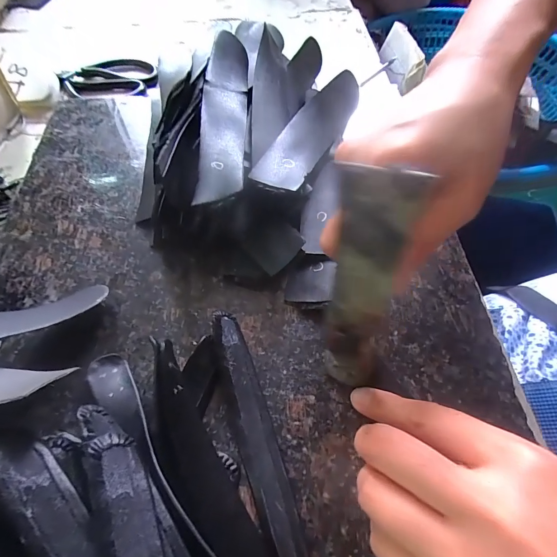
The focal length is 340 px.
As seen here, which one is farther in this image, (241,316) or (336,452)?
(241,316)

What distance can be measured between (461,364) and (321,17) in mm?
495

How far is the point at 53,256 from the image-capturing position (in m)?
0.260

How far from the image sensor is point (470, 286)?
0.246m

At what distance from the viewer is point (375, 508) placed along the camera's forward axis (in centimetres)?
13.8

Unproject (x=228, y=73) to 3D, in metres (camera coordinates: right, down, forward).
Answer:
(-0.042, -0.170, 0.283)

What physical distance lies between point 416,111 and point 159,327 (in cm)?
20.6

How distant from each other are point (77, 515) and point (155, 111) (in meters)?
0.307

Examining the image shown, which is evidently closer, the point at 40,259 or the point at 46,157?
the point at 40,259

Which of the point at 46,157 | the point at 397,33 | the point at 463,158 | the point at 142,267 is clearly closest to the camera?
the point at 463,158

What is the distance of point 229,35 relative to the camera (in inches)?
12.00

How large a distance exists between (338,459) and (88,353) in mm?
169

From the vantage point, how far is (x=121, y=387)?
20.4 cm

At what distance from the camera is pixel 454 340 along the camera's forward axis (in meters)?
0.226

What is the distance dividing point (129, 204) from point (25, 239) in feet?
0.269

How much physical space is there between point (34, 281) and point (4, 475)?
0.146 meters

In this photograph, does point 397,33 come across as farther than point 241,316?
Yes

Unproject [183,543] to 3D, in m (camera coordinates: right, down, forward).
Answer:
(-0.042, 0.117, 0.151)

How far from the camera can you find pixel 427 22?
0.780m

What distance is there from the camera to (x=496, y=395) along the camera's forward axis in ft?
0.683

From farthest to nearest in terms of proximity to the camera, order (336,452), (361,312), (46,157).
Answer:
(46,157), (336,452), (361,312)

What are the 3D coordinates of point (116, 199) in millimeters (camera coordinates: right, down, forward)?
(-136, -67, 289)

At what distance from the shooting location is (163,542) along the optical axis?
147 mm
